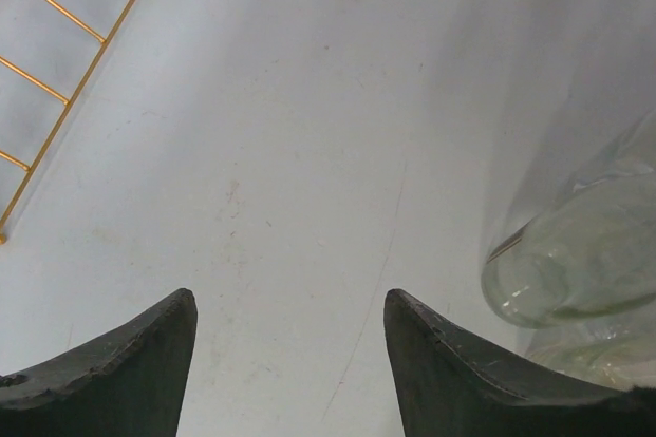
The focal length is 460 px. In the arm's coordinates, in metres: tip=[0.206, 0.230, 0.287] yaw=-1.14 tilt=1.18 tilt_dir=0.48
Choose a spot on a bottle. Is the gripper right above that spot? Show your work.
Bottle: at (636, 224)
Where the gripper would land: (329, 352)
Offset right in the image ≈ 0.176 m
Offset up in the image ≈ 0.055 m
Image right, in the arm's axes = (cos(yaw), sin(yaw)) = (cos(-1.14), sin(-1.14)) = (0.418, -0.909)
Image up, in the arm's axes = (-sin(yaw), cos(yaw)) = (0.909, 0.418)
Move = offset right × image right + offset up × image up = 0.176 × (0.418, -0.909) + 0.055 × (0.909, 0.418) = (0.124, -0.137) m
New position = tip + move = (0.206, 0.230) + (0.124, -0.137) = (0.330, 0.093) m
Length of the move = √(0.124² + (-0.137)²) = 0.185 m
Lined up (within 0.02 m)? 0.185 ≥ 0.02, so no
